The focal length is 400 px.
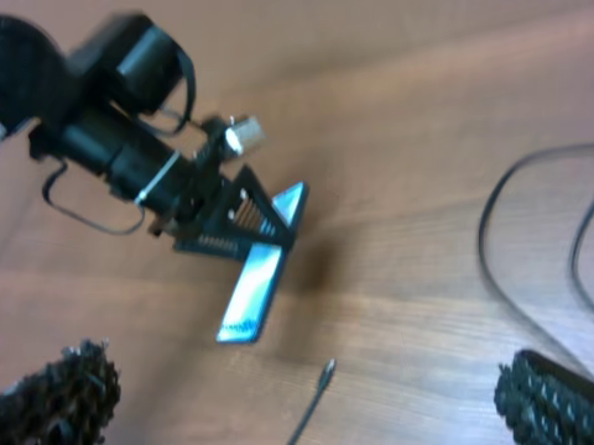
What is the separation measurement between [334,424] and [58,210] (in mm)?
758

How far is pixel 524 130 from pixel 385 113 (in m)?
0.179

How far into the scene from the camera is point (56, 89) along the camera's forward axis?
0.281 m

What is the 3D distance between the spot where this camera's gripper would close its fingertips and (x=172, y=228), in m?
0.279

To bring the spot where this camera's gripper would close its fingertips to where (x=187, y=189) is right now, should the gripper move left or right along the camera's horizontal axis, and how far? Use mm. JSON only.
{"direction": "left", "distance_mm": 91}

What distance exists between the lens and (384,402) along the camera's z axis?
37.8 centimetres

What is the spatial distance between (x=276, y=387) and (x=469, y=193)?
0.300 m

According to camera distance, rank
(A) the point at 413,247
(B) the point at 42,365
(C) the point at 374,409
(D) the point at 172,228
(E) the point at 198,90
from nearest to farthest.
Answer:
(D) the point at 172,228
(C) the point at 374,409
(A) the point at 413,247
(B) the point at 42,365
(E) the point at 198,90

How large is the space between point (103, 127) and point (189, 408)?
341 mm

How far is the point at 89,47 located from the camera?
317 mm

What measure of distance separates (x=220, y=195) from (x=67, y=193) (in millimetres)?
724

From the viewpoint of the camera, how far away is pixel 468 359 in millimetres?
359

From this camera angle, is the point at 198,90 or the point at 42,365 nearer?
the point at 42,365

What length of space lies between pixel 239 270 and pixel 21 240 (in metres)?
0.632

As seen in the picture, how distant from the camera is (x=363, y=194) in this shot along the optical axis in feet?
1.645

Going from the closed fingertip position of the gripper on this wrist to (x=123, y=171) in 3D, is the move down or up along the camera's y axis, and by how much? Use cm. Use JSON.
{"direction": "up", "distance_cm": 7.5}

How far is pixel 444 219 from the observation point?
431mm

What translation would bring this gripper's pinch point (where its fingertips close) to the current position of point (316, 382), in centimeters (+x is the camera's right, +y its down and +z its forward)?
(1.6, 13.4, 32.6)

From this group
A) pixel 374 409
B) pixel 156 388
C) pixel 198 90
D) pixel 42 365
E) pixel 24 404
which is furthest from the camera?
pixel 198 90

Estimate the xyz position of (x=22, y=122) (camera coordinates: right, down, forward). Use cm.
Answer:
(-18.3, -6.7, 27.5)

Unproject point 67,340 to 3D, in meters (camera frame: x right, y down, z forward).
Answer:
(-0.367, 0.190, 0.659)

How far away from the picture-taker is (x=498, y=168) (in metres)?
0.428

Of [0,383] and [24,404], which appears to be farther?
[0,383]

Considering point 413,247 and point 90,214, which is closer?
point 413,247

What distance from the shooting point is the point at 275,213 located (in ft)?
1.159

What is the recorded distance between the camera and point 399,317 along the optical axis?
408 mm

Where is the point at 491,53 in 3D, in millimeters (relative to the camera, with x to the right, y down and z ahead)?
(253, -219, 504)
